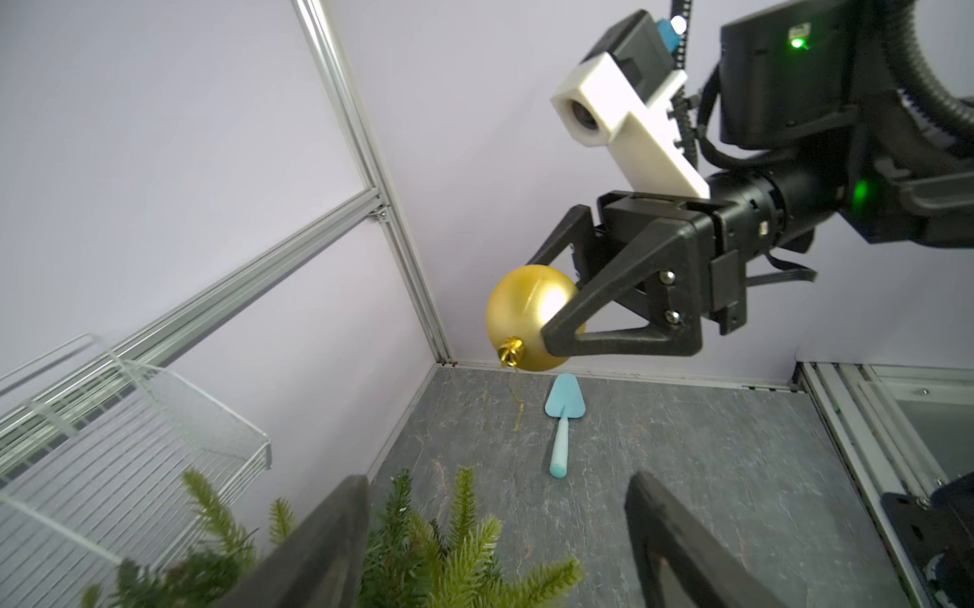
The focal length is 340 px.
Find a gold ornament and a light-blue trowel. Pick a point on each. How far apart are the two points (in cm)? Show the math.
Gold ornament: at (526, 316), depth ≈ 16.5 cm
Light-blue trowel: at (563, 416), depth ≈ 62.0 cm
Gap in the image plane ≈ 22.2 cm
Depth gap = 62.0 - 16.5 = 45.5 cm
Total distance = sqrt(gap in the image plane^2 + depth gap^2) = sqrt(22.2^2 + 45.5^2) = 50.6 cm
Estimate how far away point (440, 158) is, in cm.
61.1
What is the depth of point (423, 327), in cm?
82.6
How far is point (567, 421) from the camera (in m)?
0.611
